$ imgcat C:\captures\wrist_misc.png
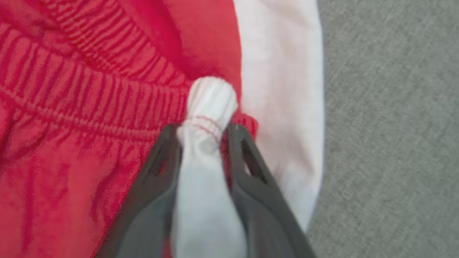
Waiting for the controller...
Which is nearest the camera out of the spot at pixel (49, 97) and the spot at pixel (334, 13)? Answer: the spot at pixel (49, 97)
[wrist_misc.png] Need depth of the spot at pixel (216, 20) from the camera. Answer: ~107mm
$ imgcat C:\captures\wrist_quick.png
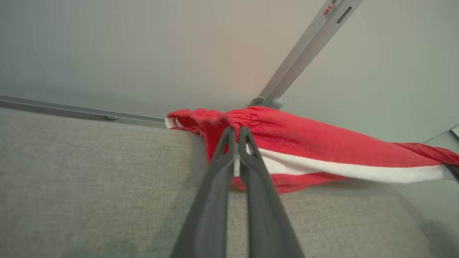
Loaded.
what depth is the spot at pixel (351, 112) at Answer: ~585mm
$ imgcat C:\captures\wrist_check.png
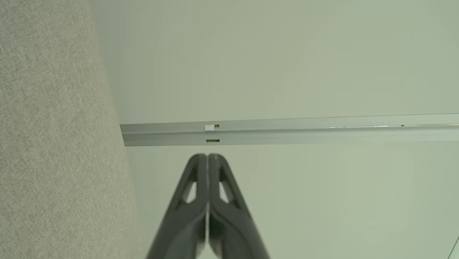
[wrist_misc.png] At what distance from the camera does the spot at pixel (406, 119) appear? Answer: ~124mm
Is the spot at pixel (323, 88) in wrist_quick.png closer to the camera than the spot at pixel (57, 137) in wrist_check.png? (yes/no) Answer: no
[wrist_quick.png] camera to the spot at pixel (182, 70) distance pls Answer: ~388mm
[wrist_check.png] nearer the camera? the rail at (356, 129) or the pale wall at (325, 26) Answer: the pale wall
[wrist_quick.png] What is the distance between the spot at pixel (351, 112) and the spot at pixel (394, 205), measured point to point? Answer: ~426mm
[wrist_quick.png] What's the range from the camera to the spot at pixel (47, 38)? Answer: ~300mm
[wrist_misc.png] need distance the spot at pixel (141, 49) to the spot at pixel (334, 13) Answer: ~69mm
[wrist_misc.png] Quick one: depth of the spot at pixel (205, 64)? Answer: ~104mm
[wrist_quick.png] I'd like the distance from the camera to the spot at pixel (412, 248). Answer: ~186mm
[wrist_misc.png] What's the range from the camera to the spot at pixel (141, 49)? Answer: ~100mm
